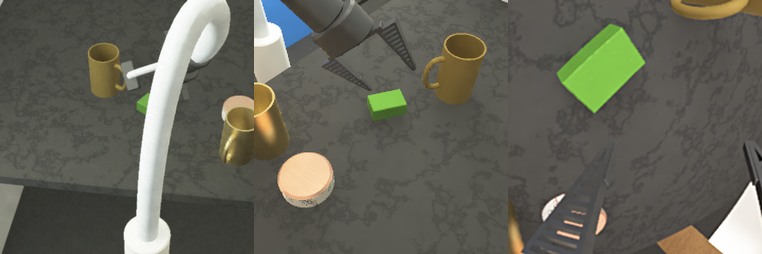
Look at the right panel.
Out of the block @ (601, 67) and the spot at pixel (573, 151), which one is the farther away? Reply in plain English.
The spot at pixel (573, 151) is the more distant one.

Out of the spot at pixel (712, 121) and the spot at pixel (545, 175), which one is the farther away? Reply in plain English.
The spot at pixel (712, 121) is the more distant one.

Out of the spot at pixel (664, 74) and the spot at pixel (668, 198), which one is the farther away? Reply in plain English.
The spot at pixel (668, 198) is the more distant one.

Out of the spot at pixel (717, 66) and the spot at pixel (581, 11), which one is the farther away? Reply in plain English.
The spot at pixel (717, 66) is the more distant one.

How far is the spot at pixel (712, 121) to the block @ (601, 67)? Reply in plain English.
Looks like 10 inches.

